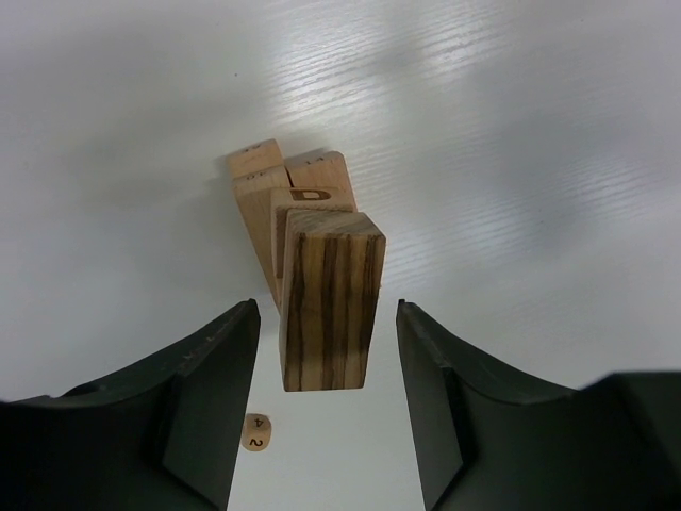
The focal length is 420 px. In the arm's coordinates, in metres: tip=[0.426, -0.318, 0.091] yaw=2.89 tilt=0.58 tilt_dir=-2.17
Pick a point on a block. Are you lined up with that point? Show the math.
Block: at (334, 254)
Going straight down, the gripper lands at: (325, 307)
Offset right in the picture ~ 0.001 m
Offset up in the picture ~ 0.024 m
Picture right, in the arm's axes = (cos(yaw), sin(yaw)) = (cos(2.89), sin(2.89)) = (-0.969, 0.249)
Picture up, in the arm's axes = (-sin(yaw), cos(yaw)) = (-0.249, -0.969)
Move = offset right * picture right + offset up * picture up = 0.001 * (-0.969, 0.249) + 0.024 * (-0.249, -0.969) = (-0.007, -0.023) m
Goal = tip + move = (0.426, -0.318) + (-0.007, -0.023) = (0.419, -0.341) m
Distance to move = sqrt((-0.007)**2 + (-0.023)**2) = 0.024 m
Lined up (within 0.02 m)? 0.024 >= 0.02, so no
